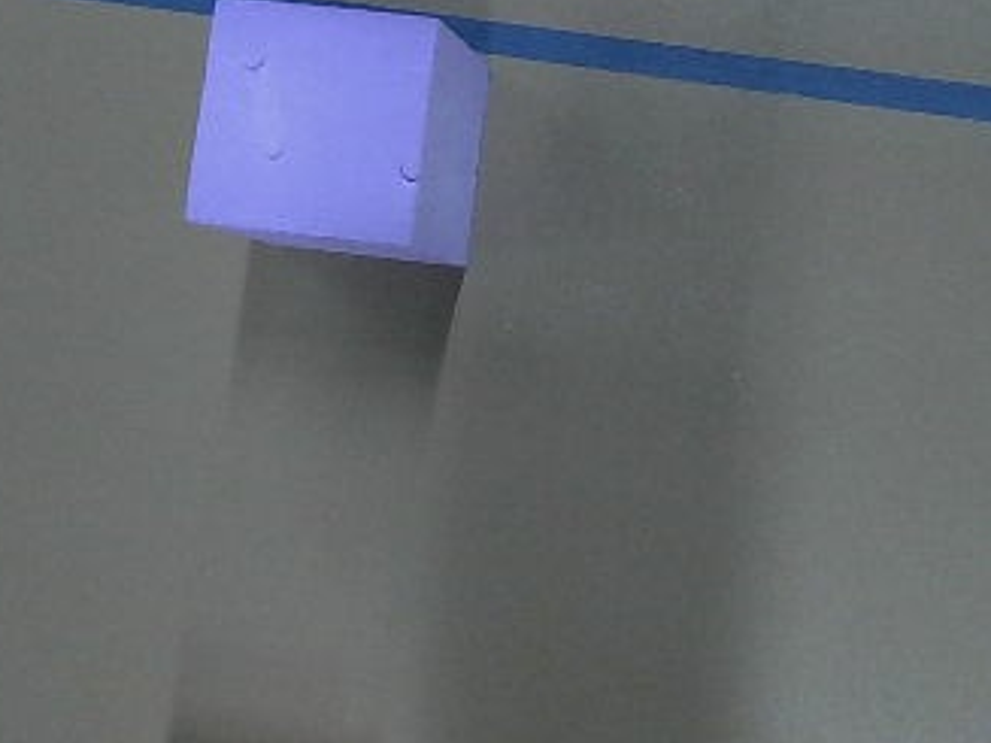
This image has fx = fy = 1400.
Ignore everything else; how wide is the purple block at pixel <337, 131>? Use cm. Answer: I'd say 8 cm.
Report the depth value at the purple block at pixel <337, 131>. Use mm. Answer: I'd say 360 mm.
